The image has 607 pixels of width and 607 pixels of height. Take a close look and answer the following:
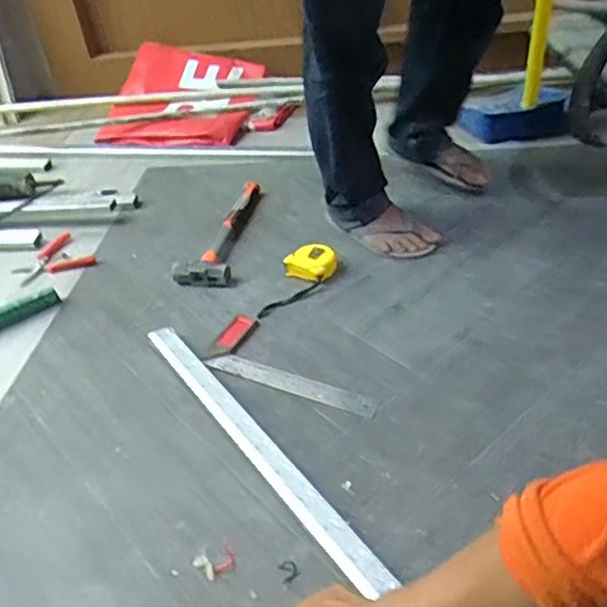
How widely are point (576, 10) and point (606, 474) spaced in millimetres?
1301

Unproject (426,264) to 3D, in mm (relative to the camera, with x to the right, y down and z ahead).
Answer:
(218, -70, 1140)

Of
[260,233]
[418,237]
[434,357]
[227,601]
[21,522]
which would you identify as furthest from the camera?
[260,233]

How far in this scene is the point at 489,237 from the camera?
120.2cm

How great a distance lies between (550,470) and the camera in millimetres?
810

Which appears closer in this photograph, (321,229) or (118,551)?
(118,551)

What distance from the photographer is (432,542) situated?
745 millimetres

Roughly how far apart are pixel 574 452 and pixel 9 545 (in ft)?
2.340

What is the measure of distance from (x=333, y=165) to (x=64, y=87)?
1223 mm

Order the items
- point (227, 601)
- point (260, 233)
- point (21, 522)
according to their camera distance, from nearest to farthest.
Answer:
point (227, 601) → point (21, 522) → point (260, 233)

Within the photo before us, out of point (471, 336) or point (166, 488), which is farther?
point (471, 336)

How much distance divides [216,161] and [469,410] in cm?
90.5

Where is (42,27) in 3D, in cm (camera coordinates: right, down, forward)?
(-77.0, -81.3, 190.4)

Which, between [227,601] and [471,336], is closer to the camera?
[227,601]

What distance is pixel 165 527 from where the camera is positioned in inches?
31.26

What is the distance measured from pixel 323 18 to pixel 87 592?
0.824 meters

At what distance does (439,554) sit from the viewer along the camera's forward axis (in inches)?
28.82

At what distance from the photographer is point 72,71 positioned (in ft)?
6.357

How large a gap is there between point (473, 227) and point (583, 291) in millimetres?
259

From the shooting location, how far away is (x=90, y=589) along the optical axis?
741mm

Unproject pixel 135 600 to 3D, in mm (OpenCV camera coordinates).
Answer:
(-188, 332, 725)

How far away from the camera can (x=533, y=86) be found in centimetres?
153.2

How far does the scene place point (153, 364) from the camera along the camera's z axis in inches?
40.27
